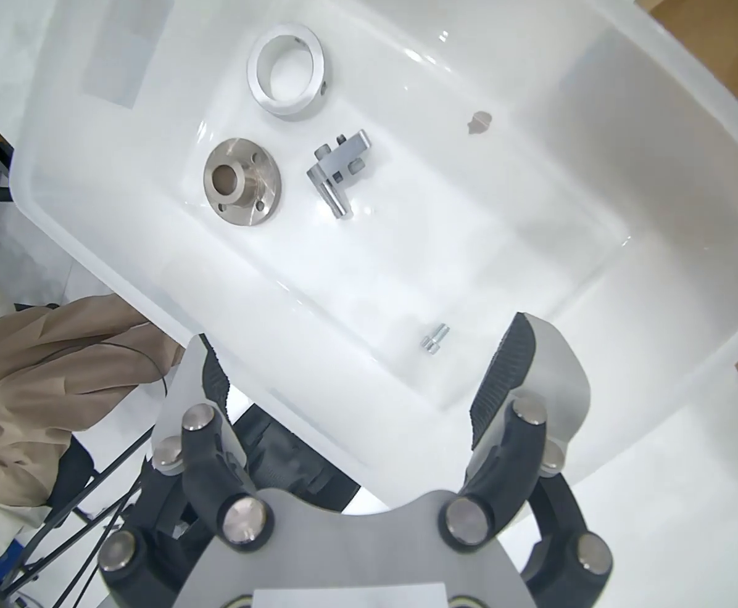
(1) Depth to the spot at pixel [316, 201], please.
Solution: 20.7 cm.
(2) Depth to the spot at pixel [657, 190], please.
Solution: 15.7 cm.
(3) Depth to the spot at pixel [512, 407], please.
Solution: 7.4 cm.
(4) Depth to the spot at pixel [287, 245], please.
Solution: 22.1 cm.
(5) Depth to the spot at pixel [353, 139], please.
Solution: 17.5 cm.
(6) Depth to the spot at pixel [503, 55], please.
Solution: 15.5 cm.
